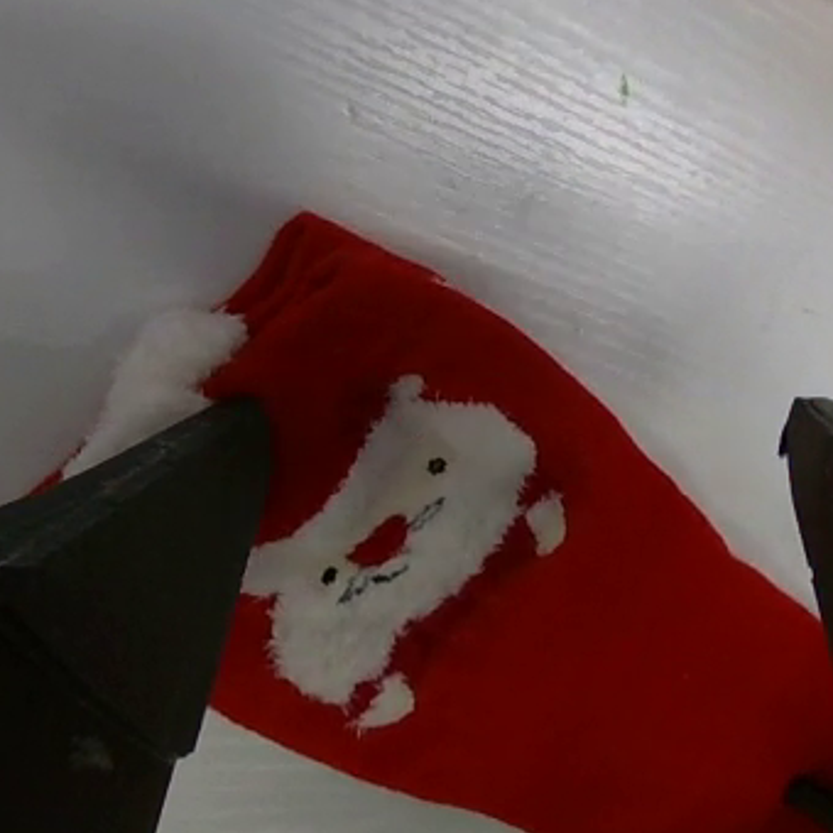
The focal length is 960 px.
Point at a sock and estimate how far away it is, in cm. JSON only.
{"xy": [491, 618], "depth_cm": 18.0}
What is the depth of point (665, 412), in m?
0.200
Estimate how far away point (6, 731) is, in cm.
8.2
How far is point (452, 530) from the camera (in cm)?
17.2
